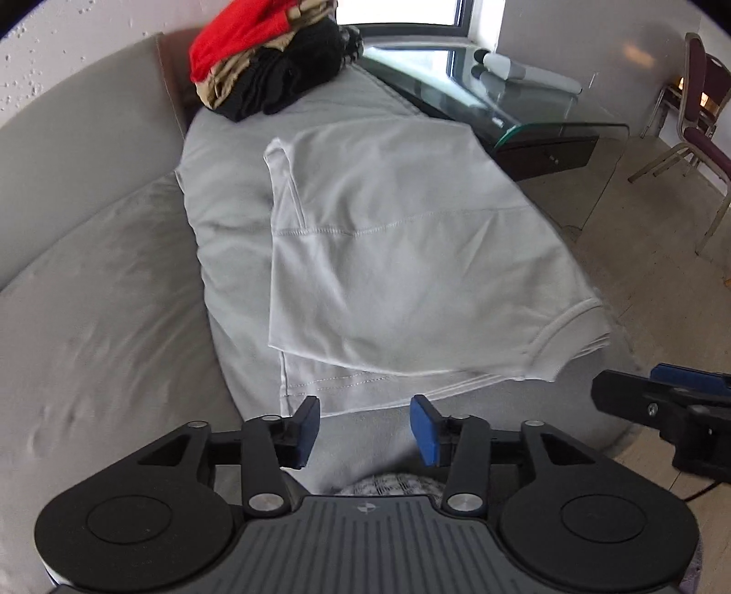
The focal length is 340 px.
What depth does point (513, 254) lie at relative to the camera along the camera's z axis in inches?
7.91

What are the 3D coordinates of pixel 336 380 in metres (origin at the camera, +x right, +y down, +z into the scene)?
(-0.018, 0.032, 0.192)

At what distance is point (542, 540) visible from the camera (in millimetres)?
46

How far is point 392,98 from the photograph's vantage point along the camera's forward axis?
0.328 metres

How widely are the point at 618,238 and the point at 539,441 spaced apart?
3.708 ft

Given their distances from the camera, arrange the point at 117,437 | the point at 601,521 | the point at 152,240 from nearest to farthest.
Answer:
the point at 601,521 < the point at 117,437 < the point at 152,240

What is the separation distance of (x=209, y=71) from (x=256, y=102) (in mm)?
111

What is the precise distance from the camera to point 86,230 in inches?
12.72

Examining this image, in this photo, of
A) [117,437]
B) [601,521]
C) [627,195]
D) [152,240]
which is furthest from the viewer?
[627,195]

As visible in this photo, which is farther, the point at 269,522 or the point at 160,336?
the point at 160,336

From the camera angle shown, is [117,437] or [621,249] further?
[621,249]

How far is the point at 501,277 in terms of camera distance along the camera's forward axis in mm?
194

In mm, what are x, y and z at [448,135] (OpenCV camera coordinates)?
(73, -172, 269)

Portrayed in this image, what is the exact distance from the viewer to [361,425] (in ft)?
0.626

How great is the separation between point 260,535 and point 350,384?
0.140 meters

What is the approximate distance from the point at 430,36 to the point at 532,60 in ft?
1.397

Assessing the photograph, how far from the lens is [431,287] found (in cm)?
19.6

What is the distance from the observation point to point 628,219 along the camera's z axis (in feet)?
3.009

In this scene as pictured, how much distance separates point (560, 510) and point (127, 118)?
0.633 metres

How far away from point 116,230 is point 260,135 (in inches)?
8.38

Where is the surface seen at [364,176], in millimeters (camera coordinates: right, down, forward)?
(-3, -111, 238)

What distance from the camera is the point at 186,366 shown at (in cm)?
22.1

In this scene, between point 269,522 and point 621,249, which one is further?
point 621,249
